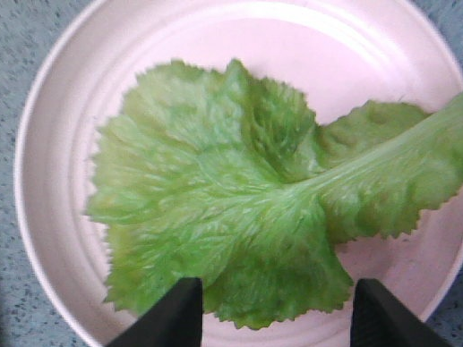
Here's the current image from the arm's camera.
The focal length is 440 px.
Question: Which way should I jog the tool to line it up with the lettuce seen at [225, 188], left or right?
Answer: Pretty sure it's left.

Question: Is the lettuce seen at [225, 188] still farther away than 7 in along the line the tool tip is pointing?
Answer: no

